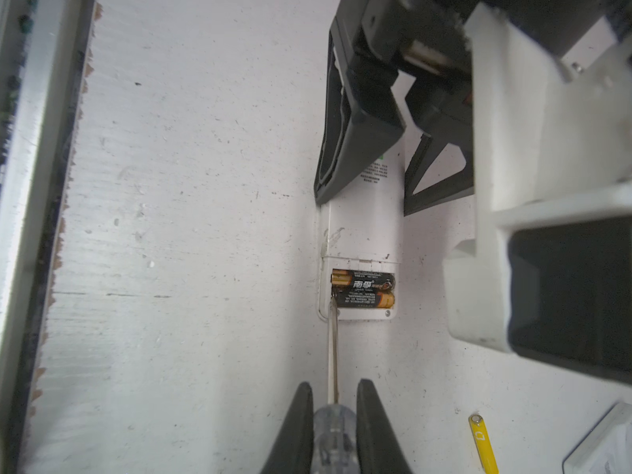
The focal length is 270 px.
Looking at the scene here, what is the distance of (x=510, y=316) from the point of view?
0.208ft

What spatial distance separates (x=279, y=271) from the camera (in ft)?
0.52

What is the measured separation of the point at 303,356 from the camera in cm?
15.6

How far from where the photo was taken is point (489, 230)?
0.07 m

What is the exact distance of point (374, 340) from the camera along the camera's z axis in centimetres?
17.7

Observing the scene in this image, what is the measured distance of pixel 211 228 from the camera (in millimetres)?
146

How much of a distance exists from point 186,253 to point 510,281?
0.14 m

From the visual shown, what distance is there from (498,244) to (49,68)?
0.20 meters

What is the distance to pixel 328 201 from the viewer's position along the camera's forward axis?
153mm

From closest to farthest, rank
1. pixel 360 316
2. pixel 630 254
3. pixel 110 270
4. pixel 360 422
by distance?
pixel 630 254
pixel 360 422
pixel 110 270
pixel 360 316

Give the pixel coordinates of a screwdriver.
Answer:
(333, 352)

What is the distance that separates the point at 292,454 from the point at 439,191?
0.13 meters

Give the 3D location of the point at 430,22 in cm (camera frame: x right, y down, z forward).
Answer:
(3.2, -5.7, 7.6)

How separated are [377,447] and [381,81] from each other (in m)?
0.11

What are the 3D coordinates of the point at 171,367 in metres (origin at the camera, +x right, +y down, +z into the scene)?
(-0.071, 0.061, 0.130)

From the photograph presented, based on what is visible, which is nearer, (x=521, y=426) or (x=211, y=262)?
(x=211, y=262)

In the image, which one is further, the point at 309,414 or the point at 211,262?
the point at 211,262

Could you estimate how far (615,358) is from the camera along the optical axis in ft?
0.17
